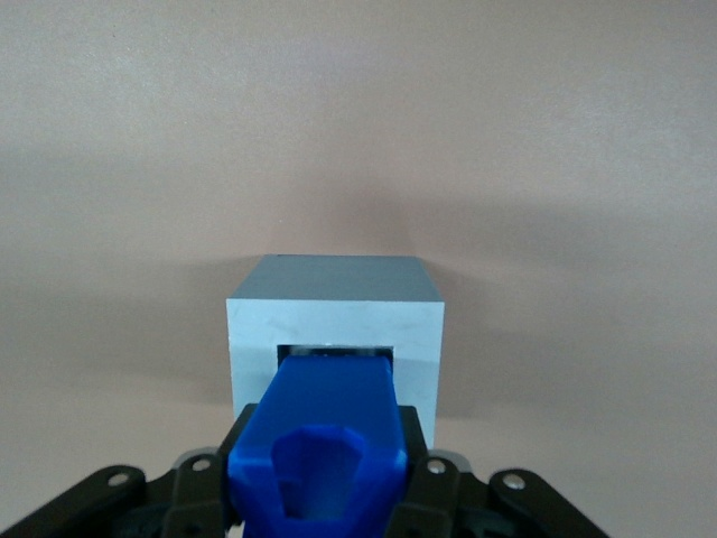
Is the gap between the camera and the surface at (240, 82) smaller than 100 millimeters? No
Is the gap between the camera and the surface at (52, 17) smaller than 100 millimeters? No
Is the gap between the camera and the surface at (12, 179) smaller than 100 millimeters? No
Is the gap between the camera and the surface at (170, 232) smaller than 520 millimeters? Yes
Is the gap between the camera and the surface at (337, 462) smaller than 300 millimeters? Yes
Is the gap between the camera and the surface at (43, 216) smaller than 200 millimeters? No
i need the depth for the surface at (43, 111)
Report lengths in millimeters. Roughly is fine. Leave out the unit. 233
